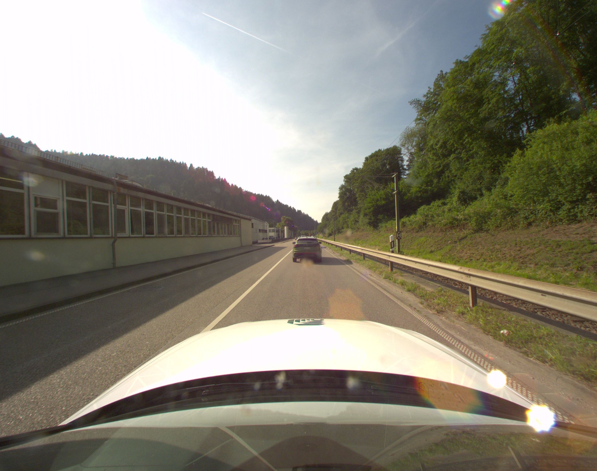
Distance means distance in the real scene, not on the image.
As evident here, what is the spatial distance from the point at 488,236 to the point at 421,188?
90.3 feet

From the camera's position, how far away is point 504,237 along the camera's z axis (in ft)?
48.2

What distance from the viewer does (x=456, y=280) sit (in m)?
4.44

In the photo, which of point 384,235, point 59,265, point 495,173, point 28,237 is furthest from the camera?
point 384,235

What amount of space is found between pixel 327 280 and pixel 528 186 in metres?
15.2

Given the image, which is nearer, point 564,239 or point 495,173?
point 564,239

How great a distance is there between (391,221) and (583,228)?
32.2 m

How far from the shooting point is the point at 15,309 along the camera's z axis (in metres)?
4.34

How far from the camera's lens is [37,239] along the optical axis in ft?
24.6

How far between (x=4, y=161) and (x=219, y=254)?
11997 millimetres

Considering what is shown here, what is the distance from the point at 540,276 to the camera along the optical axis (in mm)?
9784

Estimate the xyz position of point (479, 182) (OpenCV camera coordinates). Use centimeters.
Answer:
(2144, -620, 2703)

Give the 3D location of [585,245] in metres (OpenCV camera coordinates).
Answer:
(12.41, 0.49, 9.81)

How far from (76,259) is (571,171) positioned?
2333 cm

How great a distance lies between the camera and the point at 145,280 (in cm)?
777

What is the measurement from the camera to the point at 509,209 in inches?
632

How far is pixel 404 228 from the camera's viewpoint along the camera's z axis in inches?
1295

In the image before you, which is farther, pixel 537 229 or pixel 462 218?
pixel 462 218

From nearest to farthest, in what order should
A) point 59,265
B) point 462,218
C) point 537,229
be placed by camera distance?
point 59,265 < point 537,229 < point 462,218

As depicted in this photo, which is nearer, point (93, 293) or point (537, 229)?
point (93, 293)

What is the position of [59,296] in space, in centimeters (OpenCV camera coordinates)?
(-580, 146, 531)

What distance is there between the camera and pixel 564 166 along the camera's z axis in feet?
37.7

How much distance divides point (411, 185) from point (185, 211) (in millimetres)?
41924
